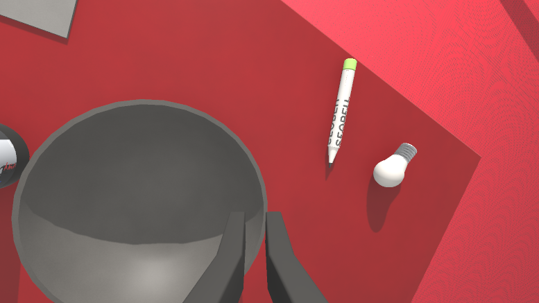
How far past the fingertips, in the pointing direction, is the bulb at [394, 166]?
approximately 14.0 cm
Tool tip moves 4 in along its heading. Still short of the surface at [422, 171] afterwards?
yes
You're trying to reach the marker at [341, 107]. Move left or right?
right
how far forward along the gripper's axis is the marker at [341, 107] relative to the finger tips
approximately 15.5 cm
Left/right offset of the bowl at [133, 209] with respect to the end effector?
left by 9.7 cm
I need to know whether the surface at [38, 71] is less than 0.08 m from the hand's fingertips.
no
